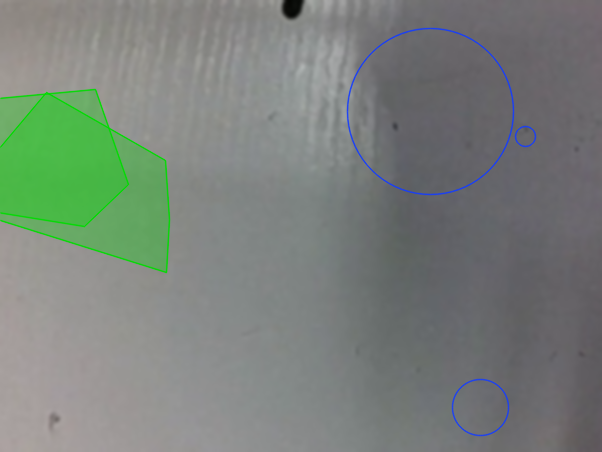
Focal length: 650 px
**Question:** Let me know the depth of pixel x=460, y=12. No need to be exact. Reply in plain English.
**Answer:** In camera coordinates, pixel x=460, y=12 has a depth of 124 millimeters.

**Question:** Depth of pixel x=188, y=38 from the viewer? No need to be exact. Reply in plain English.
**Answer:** Relative to the camera, pixel x=188, y=38 sits at a depth of 142 millimeters.

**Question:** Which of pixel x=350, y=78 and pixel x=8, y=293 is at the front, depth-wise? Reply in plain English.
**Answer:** Depth-wise, of pixel x=350, y=78 and pixel x=8, y=293, the nearer is pixel x=350, y=78.

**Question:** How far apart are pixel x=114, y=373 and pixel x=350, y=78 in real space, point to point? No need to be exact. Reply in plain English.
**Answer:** The distance from pixel x=114, y=373 to pixel x=350, y=78 is 83 millimeters.

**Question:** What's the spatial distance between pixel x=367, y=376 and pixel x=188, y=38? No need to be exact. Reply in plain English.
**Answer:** Measured point to point, pixel x=367, y=376 and pixel x=188, y=38 are 84 millimeters apart.

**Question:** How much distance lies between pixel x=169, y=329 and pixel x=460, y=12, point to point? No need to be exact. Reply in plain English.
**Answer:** The distance from pixel x=169, y=329 to pixel x=460, y=12 is 90 millimeters.

